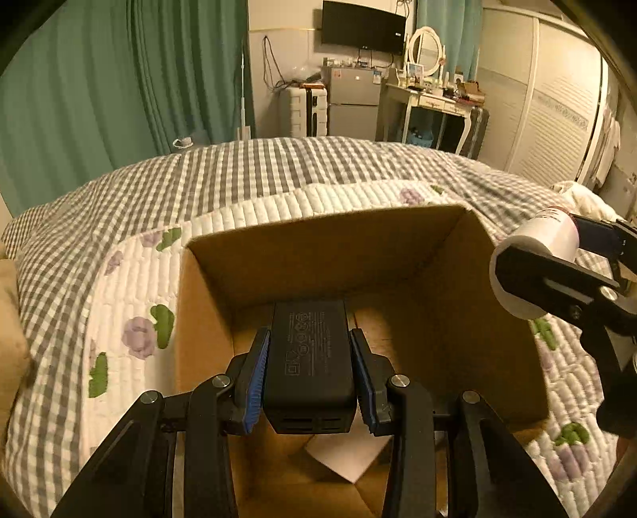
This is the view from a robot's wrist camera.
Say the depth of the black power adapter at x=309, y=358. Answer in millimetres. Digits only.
96
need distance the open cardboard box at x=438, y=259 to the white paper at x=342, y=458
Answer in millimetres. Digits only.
197
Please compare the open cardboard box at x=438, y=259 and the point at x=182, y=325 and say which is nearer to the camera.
point at x=182, y=325
